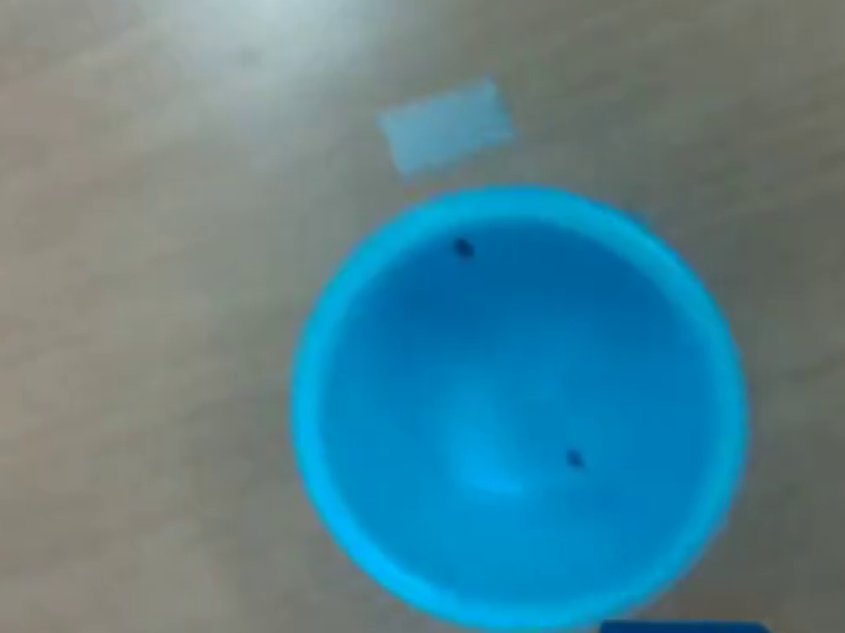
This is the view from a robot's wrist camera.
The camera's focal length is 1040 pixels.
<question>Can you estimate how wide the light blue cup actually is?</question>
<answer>9.9cm.</answer>
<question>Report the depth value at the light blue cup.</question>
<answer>29.8cm.</answer>
